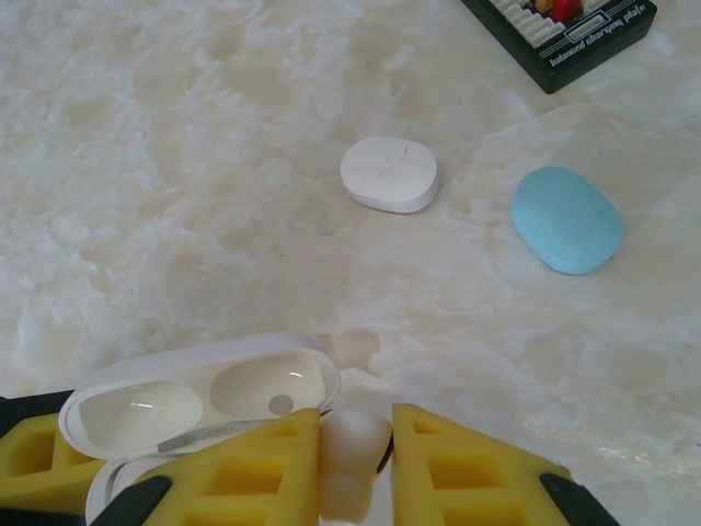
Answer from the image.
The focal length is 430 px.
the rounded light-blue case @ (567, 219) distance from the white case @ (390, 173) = 98 mm
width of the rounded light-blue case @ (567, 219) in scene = 58 mm
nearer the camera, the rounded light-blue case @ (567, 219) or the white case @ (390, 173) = the rounded light-blue case
